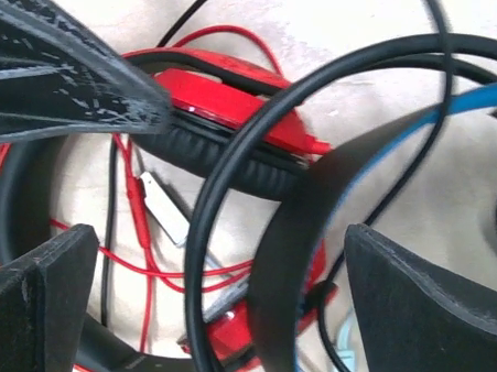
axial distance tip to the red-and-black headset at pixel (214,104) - 63 millimetres.
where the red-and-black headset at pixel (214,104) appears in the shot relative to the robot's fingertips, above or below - Above.
